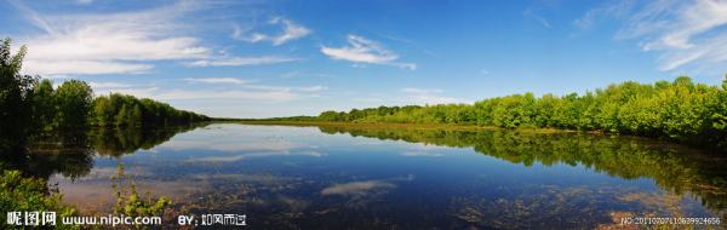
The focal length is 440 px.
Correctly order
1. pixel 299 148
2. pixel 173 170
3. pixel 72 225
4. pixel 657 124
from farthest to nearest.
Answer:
pixel 657 124 > pixel 299 148 > pixel 173 170 > pixel 72 225

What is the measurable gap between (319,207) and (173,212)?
707cm

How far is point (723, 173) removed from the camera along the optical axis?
120ft

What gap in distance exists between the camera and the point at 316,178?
33.5 meters

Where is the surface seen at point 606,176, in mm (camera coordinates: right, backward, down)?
(20520, -36750, 5168)

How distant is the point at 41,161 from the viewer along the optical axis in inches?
1599

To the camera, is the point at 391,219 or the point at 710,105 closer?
the point at 391,219

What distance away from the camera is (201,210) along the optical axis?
21844 mm

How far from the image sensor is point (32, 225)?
13.9 meters

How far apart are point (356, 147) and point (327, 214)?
45459 mm

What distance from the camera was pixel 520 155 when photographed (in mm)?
53438

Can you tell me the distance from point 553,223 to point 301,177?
1936cm

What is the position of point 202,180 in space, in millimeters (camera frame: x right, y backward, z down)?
(-11456, -31047, 4712)

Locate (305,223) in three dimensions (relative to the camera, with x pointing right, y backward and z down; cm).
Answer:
(-259, -1961, 489)

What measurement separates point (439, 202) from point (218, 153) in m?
36.9

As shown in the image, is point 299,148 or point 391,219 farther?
point 299,148

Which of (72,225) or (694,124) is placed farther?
(694,124)

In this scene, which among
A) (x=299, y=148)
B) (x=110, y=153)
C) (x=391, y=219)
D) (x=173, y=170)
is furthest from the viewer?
(x=299, y=148)

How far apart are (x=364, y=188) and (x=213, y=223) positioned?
12.2 meters

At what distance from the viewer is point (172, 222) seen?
62.9 feet

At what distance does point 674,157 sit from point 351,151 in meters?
37.7

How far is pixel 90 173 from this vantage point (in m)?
34.2

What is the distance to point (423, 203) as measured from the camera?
80.5 feet
